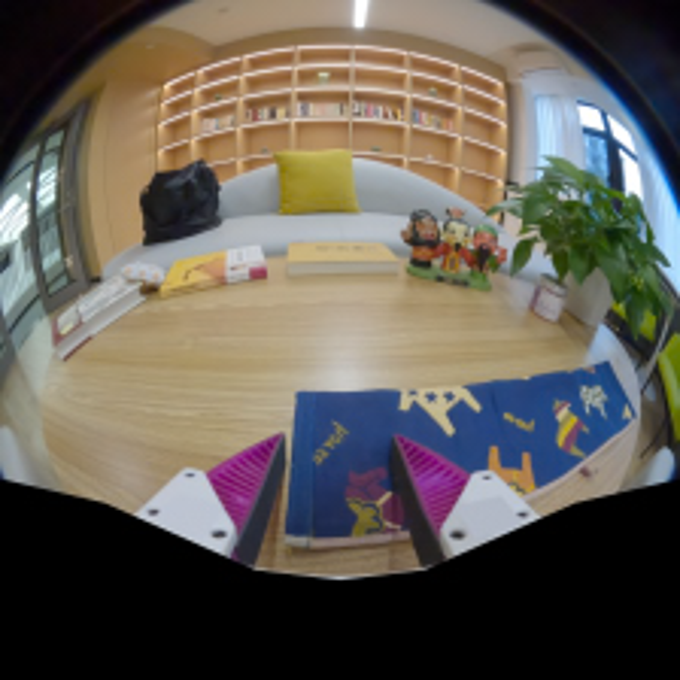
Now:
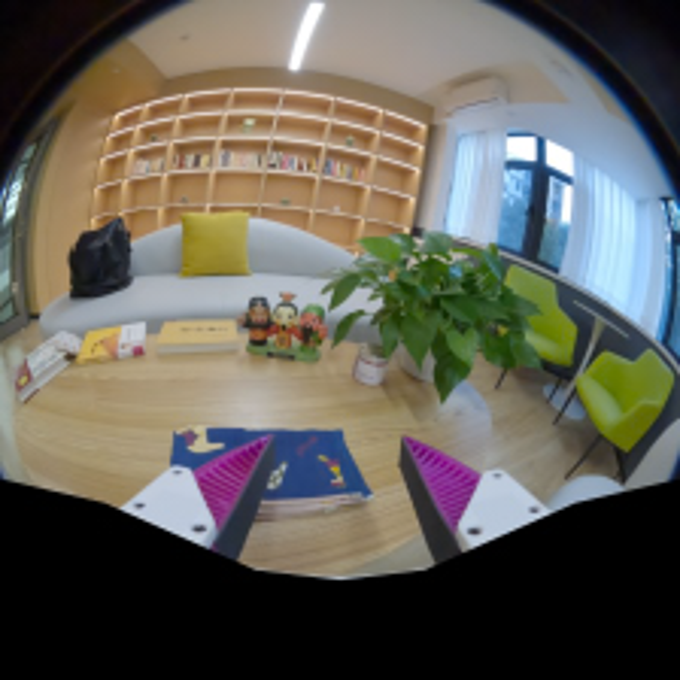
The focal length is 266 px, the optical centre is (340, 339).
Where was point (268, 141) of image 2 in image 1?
[348, 91]
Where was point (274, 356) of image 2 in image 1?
[445, 281]
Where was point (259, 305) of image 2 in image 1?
[427, 217]
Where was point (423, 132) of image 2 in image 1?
[501, 89]
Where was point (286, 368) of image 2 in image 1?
[464, 295]
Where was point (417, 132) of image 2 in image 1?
[495, 88]
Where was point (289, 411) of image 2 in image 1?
[494, 342]
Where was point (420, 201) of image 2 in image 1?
[511, 155]
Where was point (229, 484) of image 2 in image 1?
on the gripper
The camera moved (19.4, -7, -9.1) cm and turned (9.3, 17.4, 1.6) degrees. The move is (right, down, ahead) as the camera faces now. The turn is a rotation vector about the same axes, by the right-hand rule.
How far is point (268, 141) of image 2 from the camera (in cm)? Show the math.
In image 1: (348, 91)
Lens distortion: too large to triangulate
Depth ~ 209.7 cm
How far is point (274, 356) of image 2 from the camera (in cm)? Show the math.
In image 1: (445, 281)
Lens distortion: too large to triangulate
Depth ~ 60.1 cm
